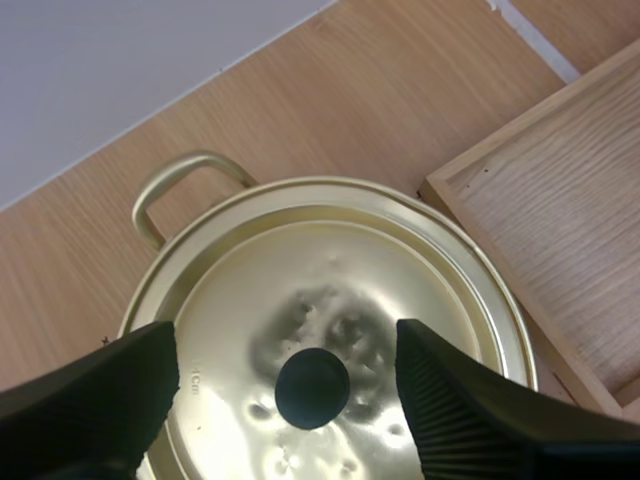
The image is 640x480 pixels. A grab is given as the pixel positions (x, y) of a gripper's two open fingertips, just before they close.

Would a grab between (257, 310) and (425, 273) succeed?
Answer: No

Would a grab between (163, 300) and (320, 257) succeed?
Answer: No

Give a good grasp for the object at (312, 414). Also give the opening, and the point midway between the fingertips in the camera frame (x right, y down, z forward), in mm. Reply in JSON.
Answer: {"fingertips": [[284, 332], [336, 450]], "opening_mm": 48, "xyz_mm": [-7, 58, 150]}

